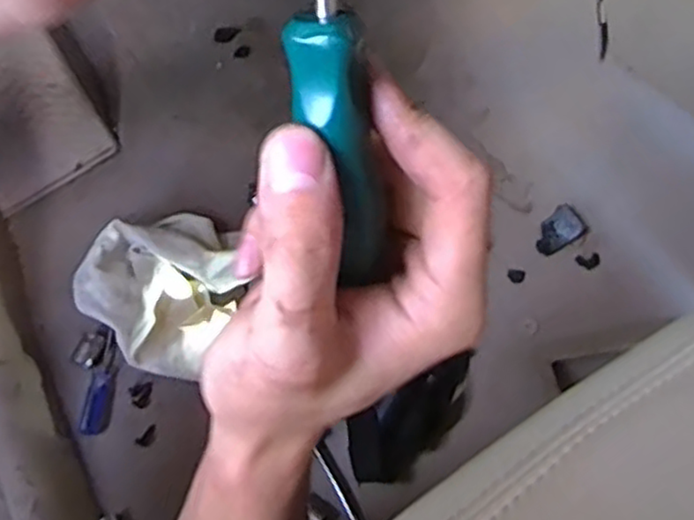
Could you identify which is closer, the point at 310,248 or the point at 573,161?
the point at 310,248

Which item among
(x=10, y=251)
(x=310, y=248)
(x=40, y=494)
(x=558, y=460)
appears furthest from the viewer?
(x=10, y=251)

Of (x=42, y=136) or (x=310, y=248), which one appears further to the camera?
(x=42, y=136)

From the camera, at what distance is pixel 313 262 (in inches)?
7.66

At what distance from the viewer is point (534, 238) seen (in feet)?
2.005

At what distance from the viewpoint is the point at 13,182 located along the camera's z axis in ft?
2.269

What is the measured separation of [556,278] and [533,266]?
2.4cm

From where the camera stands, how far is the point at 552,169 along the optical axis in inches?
24.69

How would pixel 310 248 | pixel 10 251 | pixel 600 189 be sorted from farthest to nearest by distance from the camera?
pixel 10 251
pixel 600 189
pixel 310 248

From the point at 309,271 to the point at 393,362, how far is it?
0.047 m

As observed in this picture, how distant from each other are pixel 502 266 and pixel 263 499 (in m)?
0.390

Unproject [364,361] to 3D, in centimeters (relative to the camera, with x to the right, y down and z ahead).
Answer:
(0.6, 3.2, 22.0)

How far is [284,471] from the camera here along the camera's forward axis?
262mm

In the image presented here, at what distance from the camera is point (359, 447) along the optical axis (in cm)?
52.2

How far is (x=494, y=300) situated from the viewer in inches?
23.77

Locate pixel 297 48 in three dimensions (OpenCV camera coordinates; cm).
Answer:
(-1.3, -5.7, 18.9)

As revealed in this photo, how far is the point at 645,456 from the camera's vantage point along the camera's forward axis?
0.231 metres

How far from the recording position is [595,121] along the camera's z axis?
2.011ft

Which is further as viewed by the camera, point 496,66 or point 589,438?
point 496,66

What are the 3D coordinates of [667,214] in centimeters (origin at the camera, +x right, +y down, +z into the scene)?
(27.7, -3.9, 56.5)

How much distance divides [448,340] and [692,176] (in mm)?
425

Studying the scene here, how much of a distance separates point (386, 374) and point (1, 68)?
58.9 centimetres

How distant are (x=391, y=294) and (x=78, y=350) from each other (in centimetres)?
45.9
